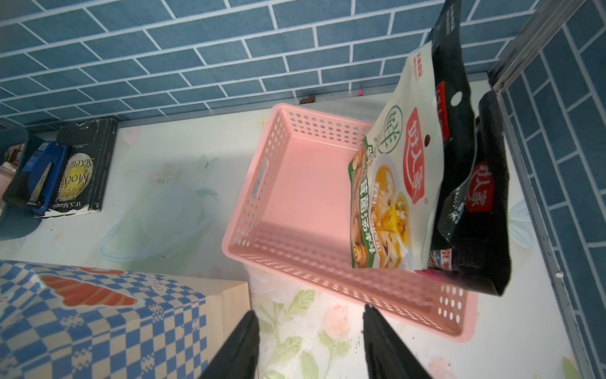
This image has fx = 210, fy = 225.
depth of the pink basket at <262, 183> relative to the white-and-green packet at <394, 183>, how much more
167 millimetres.
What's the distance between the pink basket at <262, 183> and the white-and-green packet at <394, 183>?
234 millimetres.
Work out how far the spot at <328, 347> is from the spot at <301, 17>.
489 millimetres.
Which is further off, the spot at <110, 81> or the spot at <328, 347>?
The spot at <110, 81>.
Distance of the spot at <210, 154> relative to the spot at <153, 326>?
374 millimetres.
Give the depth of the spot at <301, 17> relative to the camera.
339 millimetres.
